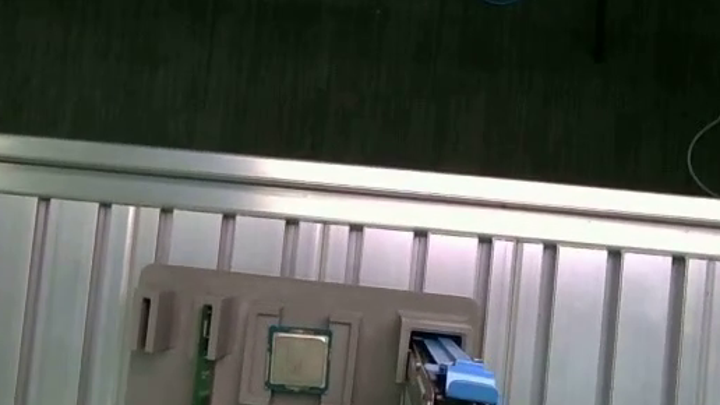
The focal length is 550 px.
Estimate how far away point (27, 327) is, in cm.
34.0
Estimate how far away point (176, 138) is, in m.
1.147
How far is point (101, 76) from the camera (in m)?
1.158
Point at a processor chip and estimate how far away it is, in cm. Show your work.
Pixel: (296, 351)
Opposite edges: (296, 392), (300, 329)
Size in the image = √((300 - 296)² + (392 - 329)²) = 63 px
Physical size ≈ 3.6 cm
Depth = focal length × physical size / size in the image = 550 × 3.6 / 63 = 31.4 cm
